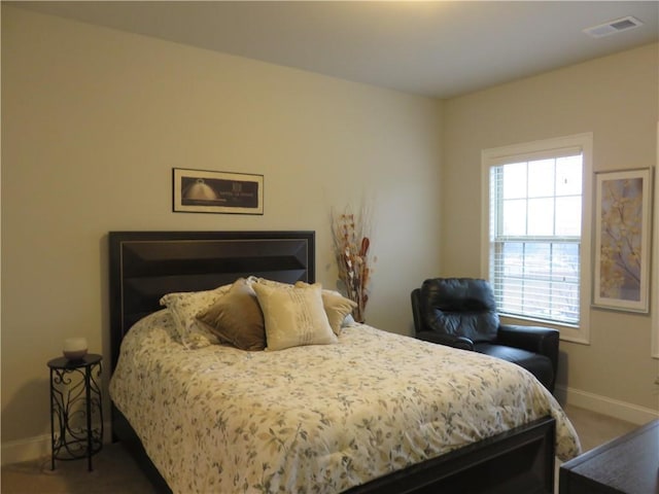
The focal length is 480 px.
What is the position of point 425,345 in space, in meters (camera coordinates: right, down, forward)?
(0.58, 0.59, 2.92)

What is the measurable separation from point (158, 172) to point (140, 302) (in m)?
0.91

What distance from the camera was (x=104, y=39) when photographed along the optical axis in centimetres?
322

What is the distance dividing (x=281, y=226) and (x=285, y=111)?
3.12 ft

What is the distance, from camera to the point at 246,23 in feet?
10.3

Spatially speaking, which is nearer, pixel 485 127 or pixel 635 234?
pixel 635 234

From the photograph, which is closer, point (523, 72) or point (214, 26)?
point (214, 26)

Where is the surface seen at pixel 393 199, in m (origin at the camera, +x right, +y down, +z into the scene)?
(0.63, -0.47, 4.71)

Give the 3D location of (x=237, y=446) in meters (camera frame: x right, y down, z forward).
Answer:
(-0.34, 0.73, 1.78)

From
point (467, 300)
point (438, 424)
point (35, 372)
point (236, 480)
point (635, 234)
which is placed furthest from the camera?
point (467, 300)

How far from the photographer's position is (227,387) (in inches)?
83.0

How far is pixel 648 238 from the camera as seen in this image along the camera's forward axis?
11.6 feet

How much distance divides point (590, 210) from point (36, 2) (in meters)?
4.11

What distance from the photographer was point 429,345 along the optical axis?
294 centimetres

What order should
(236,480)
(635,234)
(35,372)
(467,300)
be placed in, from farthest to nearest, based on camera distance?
1. (467,300)
2. (635,234)
3. (35,372)
4. (236,480)

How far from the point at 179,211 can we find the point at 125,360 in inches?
43.5

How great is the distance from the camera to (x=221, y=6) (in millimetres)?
2918

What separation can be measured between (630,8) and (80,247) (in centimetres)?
375

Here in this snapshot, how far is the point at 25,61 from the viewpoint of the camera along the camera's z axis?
296 cm

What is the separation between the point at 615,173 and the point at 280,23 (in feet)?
8.88

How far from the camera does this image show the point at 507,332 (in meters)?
4.04

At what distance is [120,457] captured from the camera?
10.0 ft

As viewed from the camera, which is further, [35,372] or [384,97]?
[384,97]
